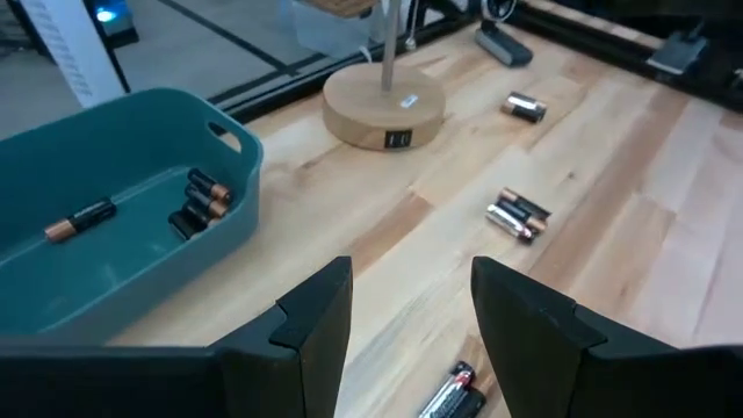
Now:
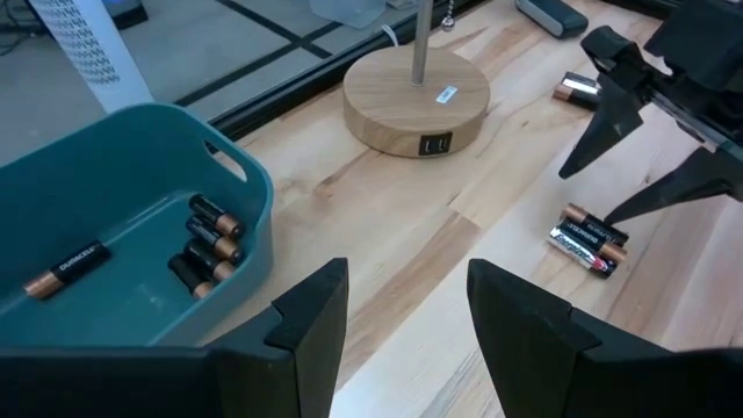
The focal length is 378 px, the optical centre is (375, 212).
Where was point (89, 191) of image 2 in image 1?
[106, 155]
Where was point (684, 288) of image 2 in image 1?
[592, 254]
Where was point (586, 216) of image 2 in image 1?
[518, 197]
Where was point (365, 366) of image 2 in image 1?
hidden
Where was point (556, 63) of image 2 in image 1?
[505, 85]
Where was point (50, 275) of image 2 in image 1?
[66, 222]
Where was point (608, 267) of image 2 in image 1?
[532, 235]
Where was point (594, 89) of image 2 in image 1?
[533, 105]
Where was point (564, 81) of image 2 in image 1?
[509, 98]
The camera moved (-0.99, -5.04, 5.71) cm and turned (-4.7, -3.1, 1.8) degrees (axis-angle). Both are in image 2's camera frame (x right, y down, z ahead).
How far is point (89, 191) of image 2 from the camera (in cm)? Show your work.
Same point in image 1: (106, 155)
Lens distortion: small
With the camera's turn undone = (106, 155) rotated by (4.7, 3.1, -1.8) degrees = (130, 134)
Disparity in y = 134 - 191 = -57 px
Pixels from centre = 134 - 212 = -78 px
Depth = (focal length * move down - pixels from centre * move ahead) / disparity = (378 * (-5.04) - (-78) * 5.71) / (-57) = (-1905.12 - (-445.38)) / (-57) = -1459.74 / (-57) = 25.6 cm
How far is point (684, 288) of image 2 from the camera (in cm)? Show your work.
Same point in image 1: (592, 254)
Lens distortion: small
With the camera's turn undone = (592, 254) rotated by (4.7, 3.1, -1.8) degrees = (620, 216)
Disparity in y = 216 - 288 = -72 px
Pixels from centre = 216 - 212 = 4 px
Depth = (focal length * move down - pixels from centre * move ahead) / disparity = (378 * (-5.04) - 4 * 5.71) / (-72) = (-1905.12 - 22.84) / (-72) = -1927.96 / (-72) = 26.8 cm
